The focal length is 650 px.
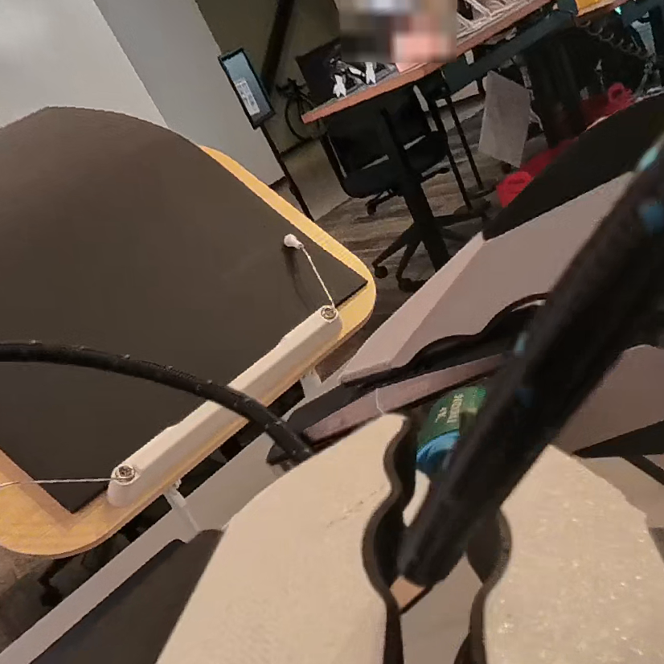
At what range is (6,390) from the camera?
0.463 metres

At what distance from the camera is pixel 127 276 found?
0.535 meters

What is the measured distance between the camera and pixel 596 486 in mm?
94

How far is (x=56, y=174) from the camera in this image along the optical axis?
0.622 meters

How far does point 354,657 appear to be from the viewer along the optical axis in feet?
0.225

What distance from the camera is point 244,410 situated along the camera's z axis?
213 millimetres

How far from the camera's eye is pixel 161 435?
1.437 feet
